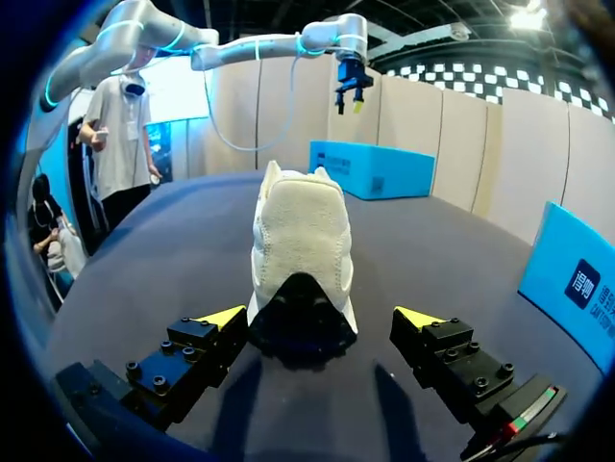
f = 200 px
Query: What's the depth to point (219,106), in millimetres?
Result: approximately 1441 mm
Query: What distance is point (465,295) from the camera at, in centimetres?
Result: approximately 19.3 cm
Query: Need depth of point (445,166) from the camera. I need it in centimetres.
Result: approximately 210.9 cm
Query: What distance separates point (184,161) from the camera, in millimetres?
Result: approximately 1563 mm
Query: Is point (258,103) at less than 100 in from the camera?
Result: yes
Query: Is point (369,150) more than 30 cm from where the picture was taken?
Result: yes
